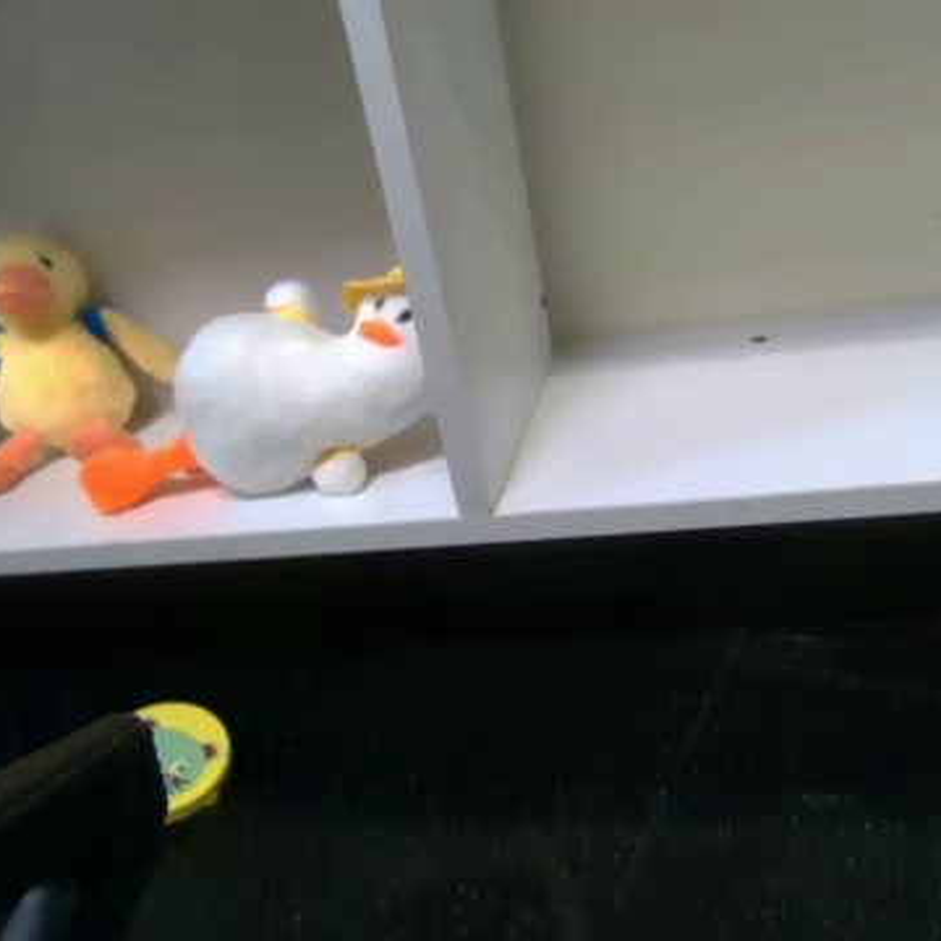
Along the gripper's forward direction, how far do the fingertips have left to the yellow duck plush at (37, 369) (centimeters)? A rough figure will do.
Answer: 32 cm more.
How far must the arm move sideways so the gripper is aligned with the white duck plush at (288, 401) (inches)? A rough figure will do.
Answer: Close to 5 in to the left.
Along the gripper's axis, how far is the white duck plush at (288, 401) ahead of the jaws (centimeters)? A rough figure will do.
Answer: Still 24 cm.
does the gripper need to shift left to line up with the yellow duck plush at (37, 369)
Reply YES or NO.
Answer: YES
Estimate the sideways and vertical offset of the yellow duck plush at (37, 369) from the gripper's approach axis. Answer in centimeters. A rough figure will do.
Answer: Go 27 cm to the left and 8 cm down.
